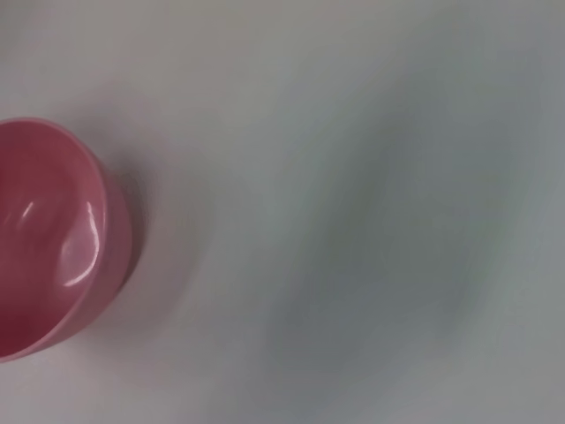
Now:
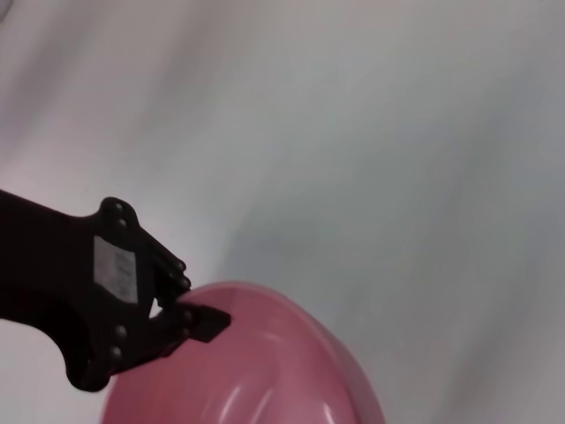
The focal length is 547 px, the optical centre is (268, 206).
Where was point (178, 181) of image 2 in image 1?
out of view
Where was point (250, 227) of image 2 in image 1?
out of view
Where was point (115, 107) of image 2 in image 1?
out of view
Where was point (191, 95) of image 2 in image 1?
out of view
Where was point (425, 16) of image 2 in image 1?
out of view
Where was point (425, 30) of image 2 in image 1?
out of view
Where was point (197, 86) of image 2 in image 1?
out of view
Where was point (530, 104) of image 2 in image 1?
out of view
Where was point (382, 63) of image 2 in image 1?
out of view
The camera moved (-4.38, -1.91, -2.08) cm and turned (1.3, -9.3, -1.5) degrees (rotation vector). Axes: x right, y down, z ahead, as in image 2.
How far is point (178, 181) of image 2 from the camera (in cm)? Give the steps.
Same point in image 1: out of view, so can't triangulate
Depth ≈ 16.7 cm
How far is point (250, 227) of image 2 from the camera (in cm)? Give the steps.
Same point in image 1: out of view, so can't triangulate
Depth ≈ 15.7 cm
